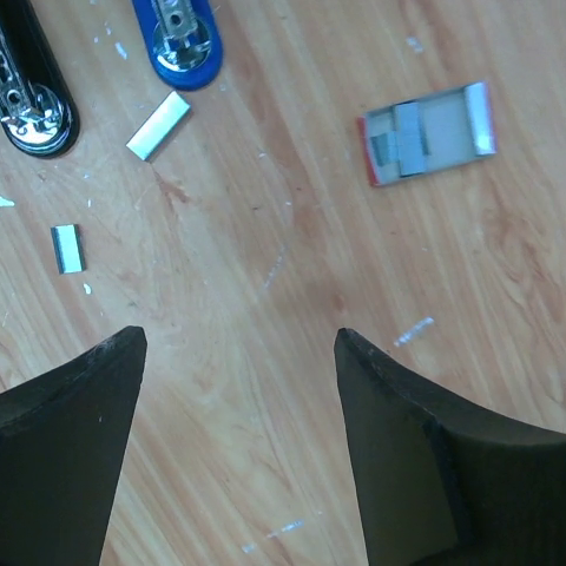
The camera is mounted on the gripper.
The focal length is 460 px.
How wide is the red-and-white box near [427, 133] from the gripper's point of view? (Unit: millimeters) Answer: 39
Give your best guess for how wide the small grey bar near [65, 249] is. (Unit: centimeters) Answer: 1.6
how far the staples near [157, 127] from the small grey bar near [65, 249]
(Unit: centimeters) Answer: 8.2
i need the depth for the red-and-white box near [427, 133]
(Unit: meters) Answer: 0.243
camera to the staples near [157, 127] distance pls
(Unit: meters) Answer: 0.234
